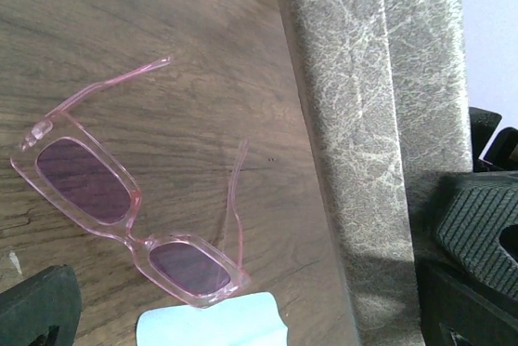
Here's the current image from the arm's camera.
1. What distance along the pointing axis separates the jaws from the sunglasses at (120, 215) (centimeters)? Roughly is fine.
About 11 centimeters
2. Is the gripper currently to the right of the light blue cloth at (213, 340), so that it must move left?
Yes
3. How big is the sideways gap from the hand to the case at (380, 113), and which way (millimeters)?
28 millimeters to the right
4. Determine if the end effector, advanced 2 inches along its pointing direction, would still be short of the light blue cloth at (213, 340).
Yes
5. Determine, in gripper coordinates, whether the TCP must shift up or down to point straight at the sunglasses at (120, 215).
Down
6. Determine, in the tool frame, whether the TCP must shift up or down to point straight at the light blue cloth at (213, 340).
Down
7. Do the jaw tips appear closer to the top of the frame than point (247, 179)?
No
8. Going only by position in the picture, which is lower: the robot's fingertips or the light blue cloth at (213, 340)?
The light blue cloth at (213, 340)
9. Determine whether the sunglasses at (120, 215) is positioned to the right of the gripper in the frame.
No
